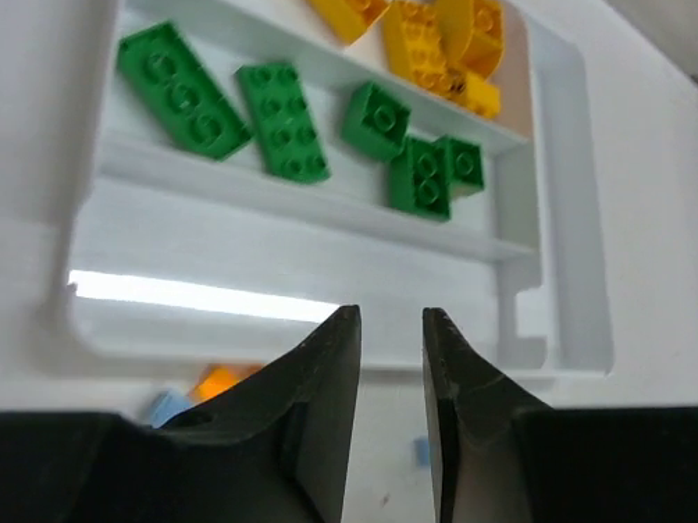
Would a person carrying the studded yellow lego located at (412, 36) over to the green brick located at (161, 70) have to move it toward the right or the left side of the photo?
Left
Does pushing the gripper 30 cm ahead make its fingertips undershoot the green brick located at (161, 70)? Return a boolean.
False
